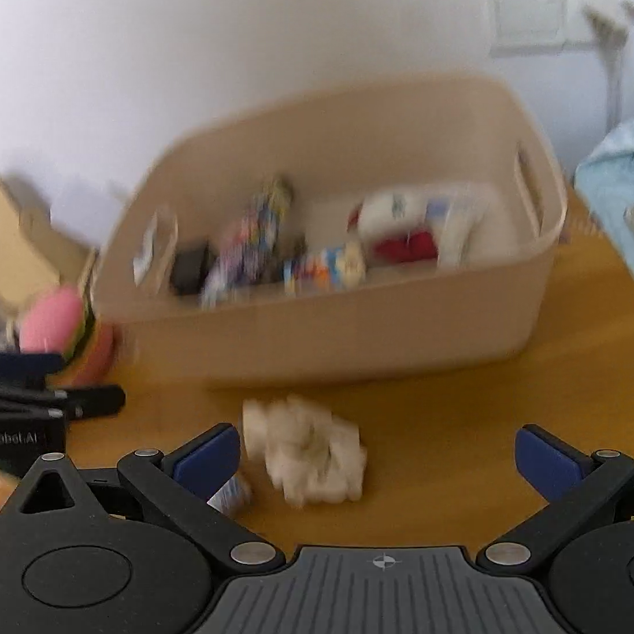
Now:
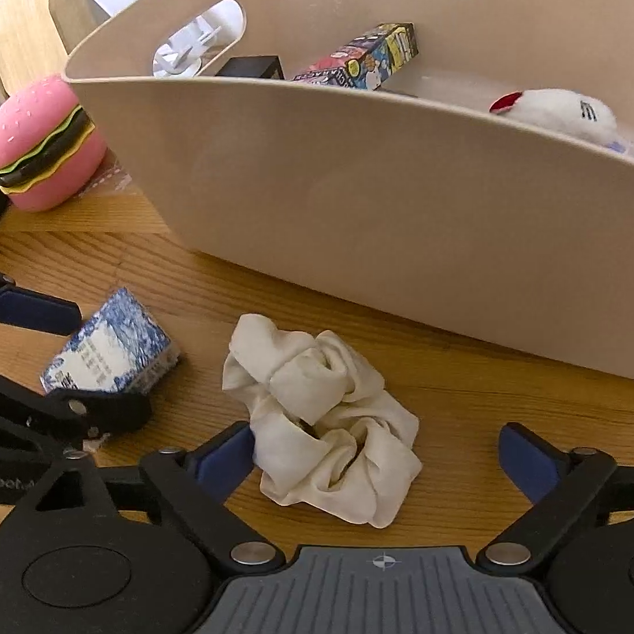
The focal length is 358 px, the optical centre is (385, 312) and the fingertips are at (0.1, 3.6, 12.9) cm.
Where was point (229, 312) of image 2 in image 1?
[239, 416]
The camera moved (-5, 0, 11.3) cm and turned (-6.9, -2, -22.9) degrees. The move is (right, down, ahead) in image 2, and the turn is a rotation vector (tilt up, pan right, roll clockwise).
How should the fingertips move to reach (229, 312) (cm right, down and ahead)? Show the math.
Match in image 1: (239, 416)
Lens distortion: too large to triangulate
Depth ≈ 16.2 cm
Right of the camera ≈ -7.6 cm
Down from the camera ≈ 0.0 cm
Offset = (right, down, depth) - fingertips = (-7.6, 0.0, 16.2) - (0.1, 3.6, 12.9) = (-7.7, -3.6, 3.3) cm
If I closed now, would that point be between the fingertips? no
